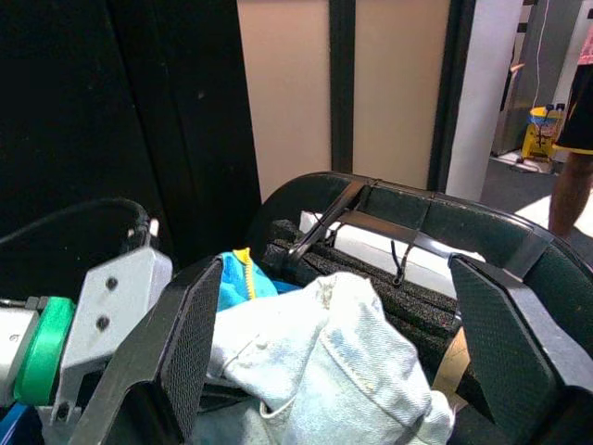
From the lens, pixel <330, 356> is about 218 mm away.
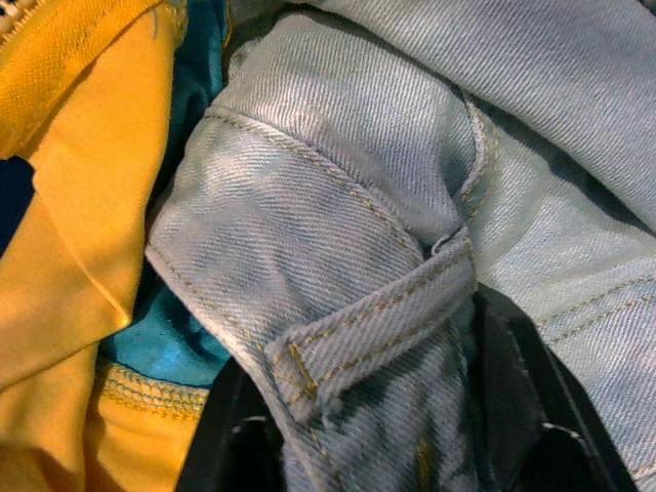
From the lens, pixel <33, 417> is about 86 mm away.
